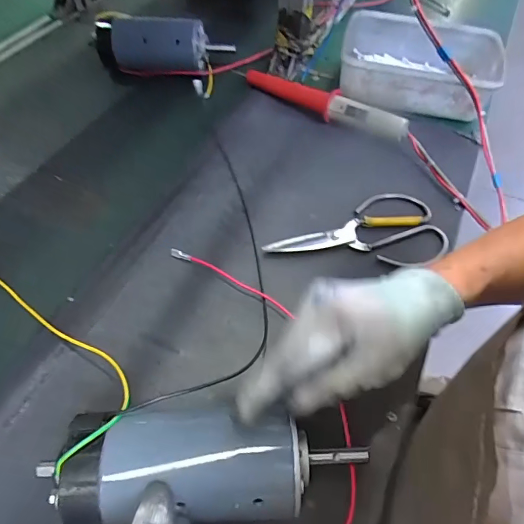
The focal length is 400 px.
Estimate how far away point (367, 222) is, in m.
0.450
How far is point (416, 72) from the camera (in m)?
0.566
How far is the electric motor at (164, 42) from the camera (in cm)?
63.1
